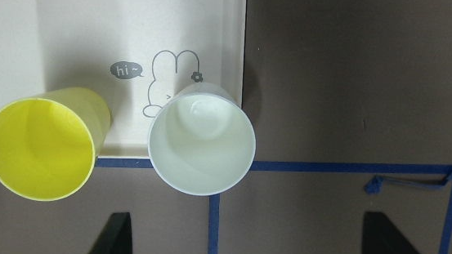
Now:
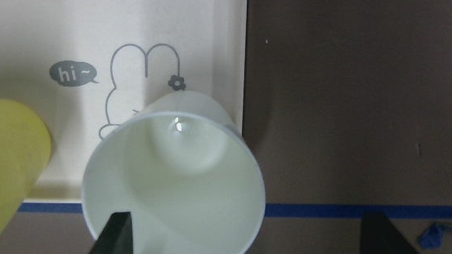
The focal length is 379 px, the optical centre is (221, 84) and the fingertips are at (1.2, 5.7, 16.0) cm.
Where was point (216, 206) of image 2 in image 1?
[223, 156]
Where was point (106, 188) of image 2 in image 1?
[158, 142]
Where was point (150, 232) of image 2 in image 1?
[182, 169]
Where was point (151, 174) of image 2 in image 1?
[179, 138]
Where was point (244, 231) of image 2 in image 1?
[241, 167]
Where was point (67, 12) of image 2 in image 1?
[123, 28]
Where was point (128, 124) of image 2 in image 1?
[169, 103]
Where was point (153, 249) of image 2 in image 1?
[184, 178]
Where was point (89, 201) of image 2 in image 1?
[151, 147]
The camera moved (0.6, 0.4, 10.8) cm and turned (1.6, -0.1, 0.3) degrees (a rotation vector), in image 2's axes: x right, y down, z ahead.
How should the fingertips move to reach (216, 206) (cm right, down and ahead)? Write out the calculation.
Same point in image 1: (223, 156)
Lens distortion: small
Without the rotation = (223, 156) rotated by (-1.6, 0.1, -0.3) degrees = (224, 167)
Disparity in y = 167 - 206 = -39 px
Pixels from centre = 167 - 84 = 83 px
Depth = (focal length · move down - pixels from centre · move ahead) / disparity = (379 · 0.4 - 83 · 10.8) / (-39) = (151.6 - 896.4) / (-39) = -744.8 / (-39) = 19.1 cm
Right of the camera = (x - centre x) · depth / focal length = (216 - 221) · 19.1 / 379 = -0.3 cm
Down from the camera = (y - centre y) · depth / focal length = (206 - 84) · 19.1 / 379 = 6.1 cm
From the fingertips = (right, down, depth) - fingertips = (-0.3, 6.1, 19.1) - (1.2, 5.7, 16.0) = (-1.5, 0.4, 3.1) cm
Would the fingertips close on that exact spot? no
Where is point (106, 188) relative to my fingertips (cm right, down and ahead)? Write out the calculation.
Same point in image 1: (158, 142)
Lens distortion: small
Without the rotation = (158, 142) rotated by (-1.6, 0.1, -0.3) degrees = (159, 153)
Disparity in x = 159 - 106 = 53 px
Pixels from centre = 159 - 221 = -62 px
Depth = (focal length · move right - pixels from centre · move ahead) / disparity = (379 · 0.6 - (-62) · 10.8) / 53 = (227.4 - (-669.6)) / 53 = 897 / 53 = 16.9 cm
Right of the camera = (x - centre x) · depth / focal length = (106 - 221) · 16.9 / 379 = -5.1 cm
Down from the camera = (y - centre y) · depth / focal length = (188 - 84) · 16.9 / 379 = 4.6 cm
From the fingertips = (right, down, depth) - fingertips = (-5.1, 4.6, 16.9) - (1.2, 5.7, 16.0) = (-6.3, -1.1, 0.9) cm
Would the fingertips close on that exact spot? no
